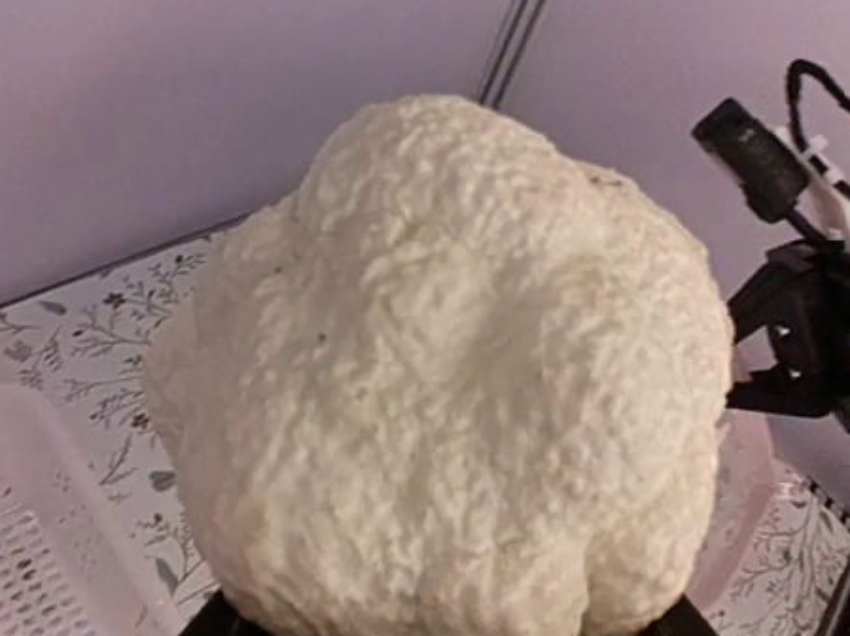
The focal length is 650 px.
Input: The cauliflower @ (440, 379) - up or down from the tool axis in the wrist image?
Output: up
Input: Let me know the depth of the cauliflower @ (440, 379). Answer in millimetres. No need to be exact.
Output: 67
